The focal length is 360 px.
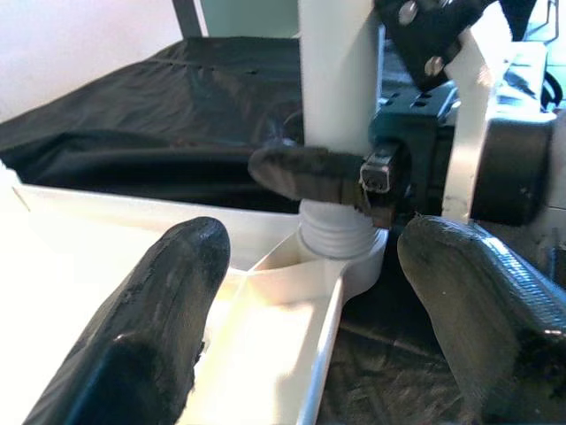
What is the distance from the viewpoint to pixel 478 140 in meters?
0.131

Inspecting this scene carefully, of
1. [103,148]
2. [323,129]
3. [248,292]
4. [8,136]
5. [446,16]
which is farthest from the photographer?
[8,136]

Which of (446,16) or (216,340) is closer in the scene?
(446,16)

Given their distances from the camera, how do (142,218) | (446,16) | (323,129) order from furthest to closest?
(142,218)
(323,129)
(446,16)

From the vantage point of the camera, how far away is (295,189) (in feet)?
0.538

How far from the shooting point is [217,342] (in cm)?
17.9

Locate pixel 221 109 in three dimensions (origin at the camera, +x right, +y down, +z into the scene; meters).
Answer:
(-0.074, -0.118, 0.408)

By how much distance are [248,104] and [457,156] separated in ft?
1.027

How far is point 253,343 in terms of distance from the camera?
0.183 metres

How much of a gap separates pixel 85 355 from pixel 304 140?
0.433 feet

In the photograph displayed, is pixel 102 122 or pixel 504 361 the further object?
pixel 102 122

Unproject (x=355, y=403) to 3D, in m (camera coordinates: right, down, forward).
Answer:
(0.032, 0.089, 0.166)

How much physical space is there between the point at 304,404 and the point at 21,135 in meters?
0.445

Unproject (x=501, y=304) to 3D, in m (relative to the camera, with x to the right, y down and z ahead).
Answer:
(0.037, 0.016, 0.061)

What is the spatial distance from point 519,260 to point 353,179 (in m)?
0.086

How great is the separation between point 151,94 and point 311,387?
0.435 metres

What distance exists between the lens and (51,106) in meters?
0.480

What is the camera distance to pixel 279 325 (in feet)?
0.616

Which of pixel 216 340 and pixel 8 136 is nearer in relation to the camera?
pixel 216 340

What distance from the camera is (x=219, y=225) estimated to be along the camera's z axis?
0.317 ft

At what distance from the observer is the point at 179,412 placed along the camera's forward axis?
7.0 centimetres

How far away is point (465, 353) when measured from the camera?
72mm

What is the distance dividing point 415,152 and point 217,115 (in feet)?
0.959
